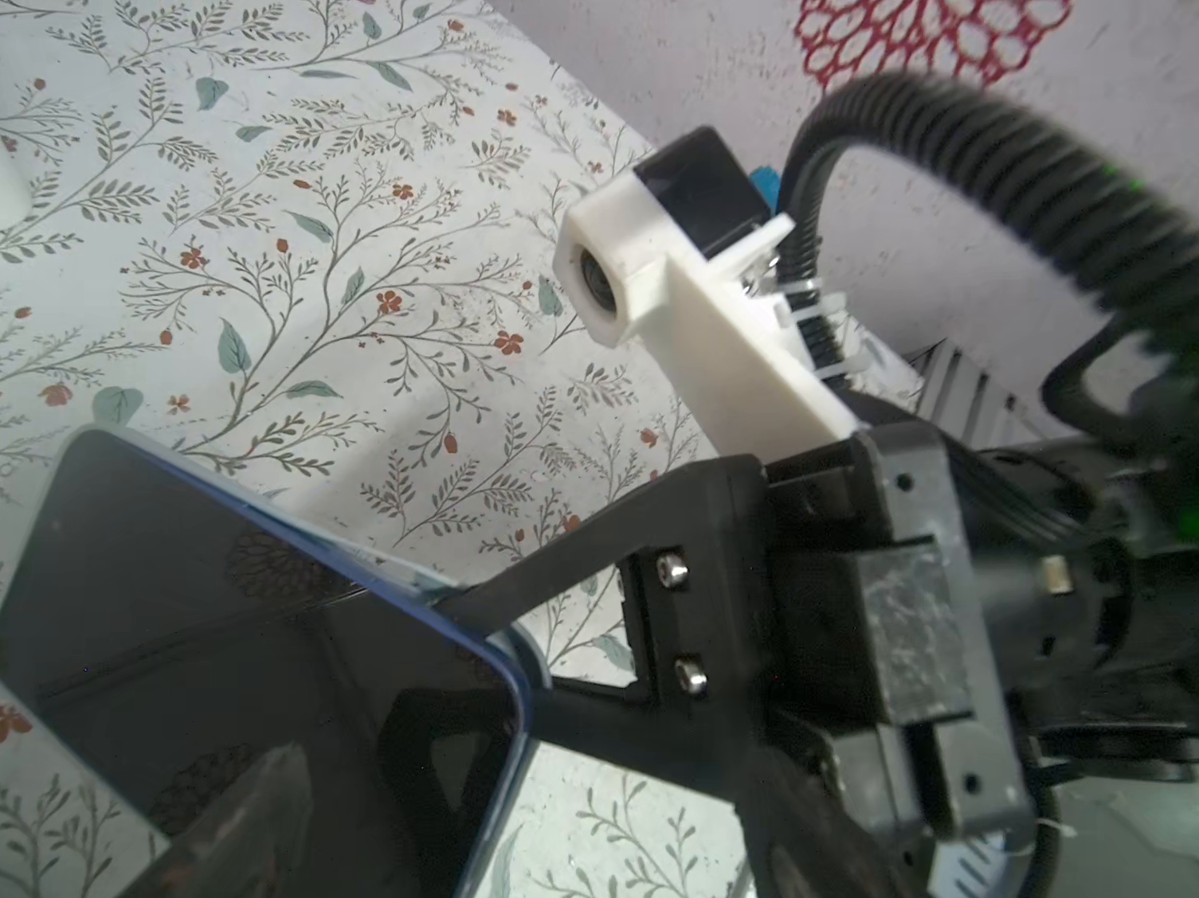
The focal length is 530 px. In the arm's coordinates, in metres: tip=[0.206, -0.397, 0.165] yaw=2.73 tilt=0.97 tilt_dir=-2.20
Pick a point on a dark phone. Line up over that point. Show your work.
Dark phone: at (189, 648)
Going straight down, the gripper lands at: (490, 781)
Error right in the image ≈ -0.066 m
Error up in the image ≈ 0.027 m
Image right, in the arm's axes = (cos(yaw), sin(yaw)) = (cos(2.73), sin(2.73)) = (-0.916, 0.400)
Image up, in the arm's axes = (-sin(yaw), cos(yaw)) = (-0.400, -0.916)
Move = error right · image right + error up · image up = -0.066 · (-0.916, 0.400) + 0.027 · (-0.400, -0.916) = (0.050, -0.051) m
New position = tip + move = (0.206, -0.397) + (0.050, -0.051) = (0.256, -0.448) m
Distance to move = √(0.050² + (-0.051)²) = 0.071 m
Lined up to begin with (within 0.02 m)? 0.071 ≥ 0.02, so no
